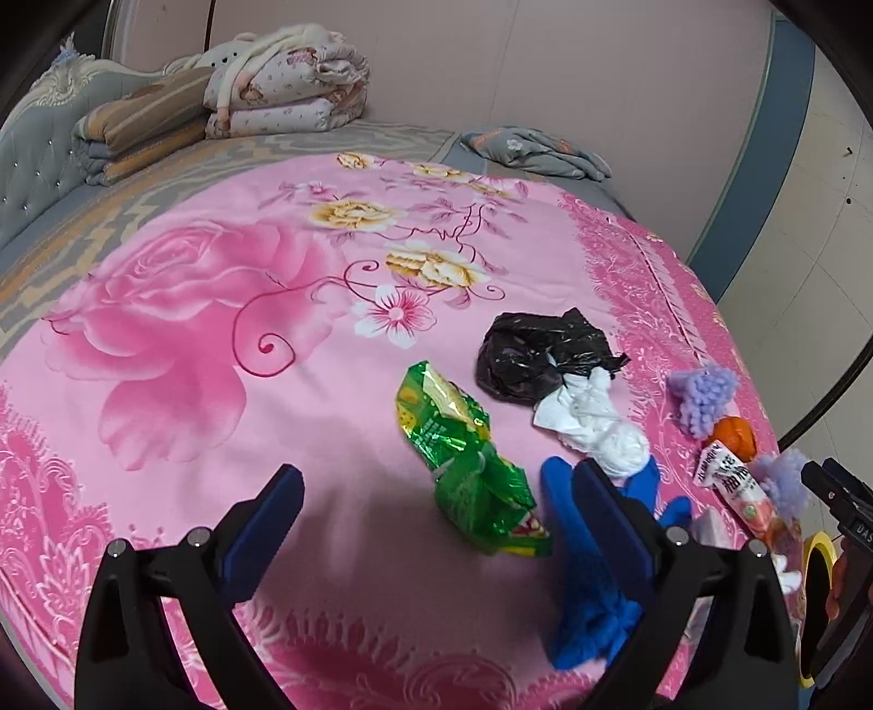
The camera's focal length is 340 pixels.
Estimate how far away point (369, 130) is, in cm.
106.4
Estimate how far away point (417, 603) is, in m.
0.120
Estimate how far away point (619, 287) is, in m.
0.361
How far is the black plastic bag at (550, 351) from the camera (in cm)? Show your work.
True span ≈ 4.6 cm
Endpoints: (548, 316), (554, 390)
Span in the image = sqrt((554 - 548)^2 + (390 - 316)^2) = 74 px
Distance = focal length * true span / span in the image = 340 * 4.6 / 74 = 21.1 cm
